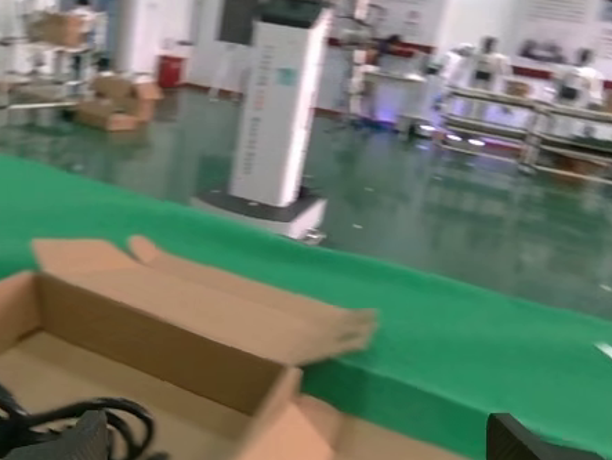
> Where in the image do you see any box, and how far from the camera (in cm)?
[158, 336], 42 centimeters
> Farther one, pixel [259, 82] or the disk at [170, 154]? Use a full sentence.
I'd need a view that shows the disk, and this one doesn't.
